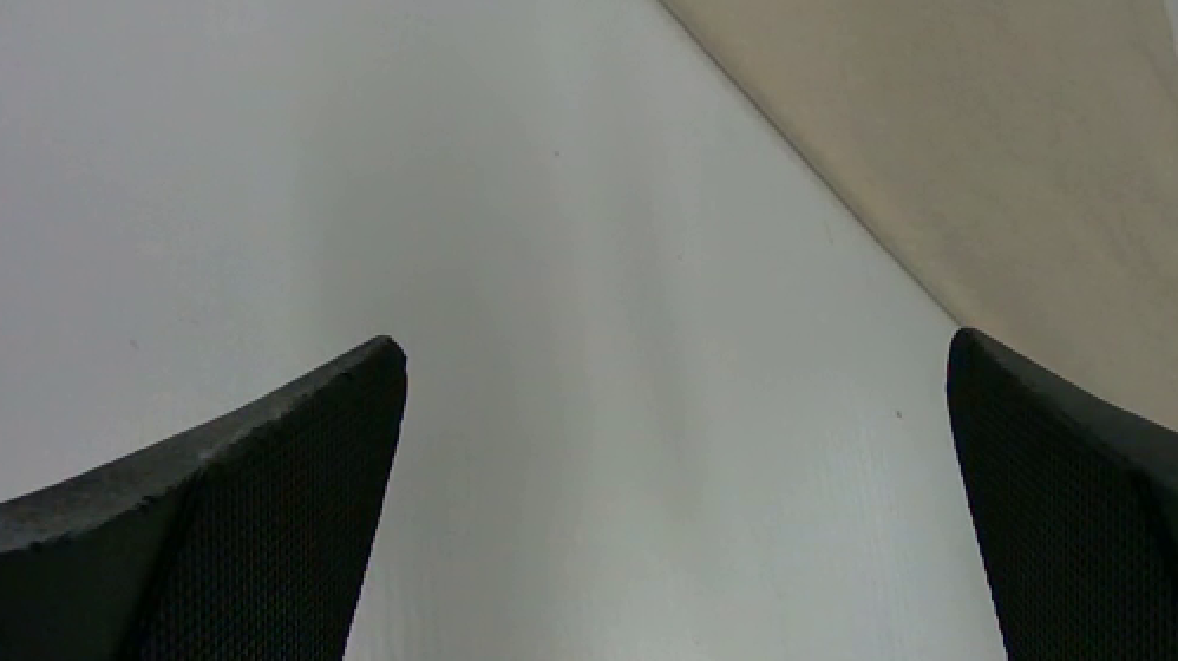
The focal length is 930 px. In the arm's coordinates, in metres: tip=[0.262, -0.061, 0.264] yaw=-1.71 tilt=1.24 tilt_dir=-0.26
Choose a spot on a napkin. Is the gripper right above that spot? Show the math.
Napkin: pixel (924, 81)
Spot straight below the gripper: (454, 472)
Gap right in the image ~ 0.247 m
Gap up in the image ~ 0.223 m
Image right, in the arm's axes = (cos(yaw), sin(yaw)) = (cos(-1.71), sin(-1.71)) = (-0.139, -0.990)
Image up, in the arm's axes = (-sin(yaw), cos(yaw)) = (0.990, -0.139)
Move = gap right * image right + gap up * image up = 0.247 * (-0.139, -0.990) + 0.223 * (0.990, -0.139) = (0.186, -0.276) m
Target = tip + move = (0.262, -0.061) + (0.186, -0.276) = (0.448, -0.337) m
Distance to move = sqrt(0.186**2 + (-0.276)**2) = 0.333 m
Lined up (within 0.02 m)? 0.333 >= 0.02, so no
